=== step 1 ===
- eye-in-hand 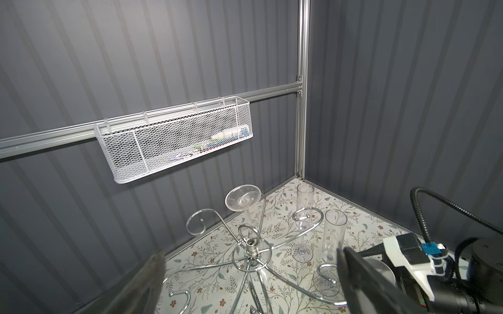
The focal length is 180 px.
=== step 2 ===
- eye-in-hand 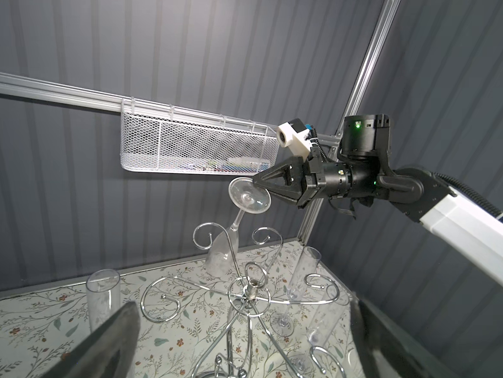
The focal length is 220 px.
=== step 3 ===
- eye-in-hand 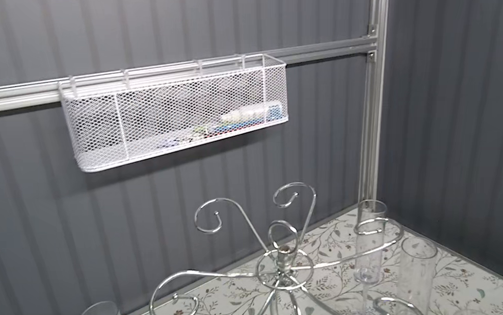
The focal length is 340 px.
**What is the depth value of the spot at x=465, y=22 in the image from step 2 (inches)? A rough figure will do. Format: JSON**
{"answer_in": 23}

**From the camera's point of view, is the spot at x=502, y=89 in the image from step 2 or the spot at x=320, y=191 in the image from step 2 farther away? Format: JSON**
{"answer": "spot at x=502, y=89 in the image from step 2"}

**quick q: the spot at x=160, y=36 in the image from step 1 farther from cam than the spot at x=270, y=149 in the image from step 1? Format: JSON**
{"answer": false}

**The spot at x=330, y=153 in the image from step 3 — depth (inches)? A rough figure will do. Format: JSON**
{"answer_in": 39}

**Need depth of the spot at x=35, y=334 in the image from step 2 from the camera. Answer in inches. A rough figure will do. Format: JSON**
{"answer_in": 18}

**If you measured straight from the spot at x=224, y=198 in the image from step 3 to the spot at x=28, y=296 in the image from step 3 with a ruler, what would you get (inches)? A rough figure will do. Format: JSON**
{"answer_in": 17}

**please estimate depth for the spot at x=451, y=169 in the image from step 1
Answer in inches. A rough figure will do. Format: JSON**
{"answer_in": 21}

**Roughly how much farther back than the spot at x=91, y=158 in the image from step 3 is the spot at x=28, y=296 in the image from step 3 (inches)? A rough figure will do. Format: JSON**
{"answer_in": 5}

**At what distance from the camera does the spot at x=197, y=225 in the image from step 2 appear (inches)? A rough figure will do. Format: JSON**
{"answer_in": 29}

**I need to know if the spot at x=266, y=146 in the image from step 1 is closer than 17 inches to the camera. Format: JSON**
{"answer": false}

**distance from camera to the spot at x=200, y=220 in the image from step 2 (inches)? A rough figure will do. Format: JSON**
{"answer_in": 29}

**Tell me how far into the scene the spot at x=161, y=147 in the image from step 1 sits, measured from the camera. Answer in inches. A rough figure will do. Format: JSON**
{"answer_in": 17}

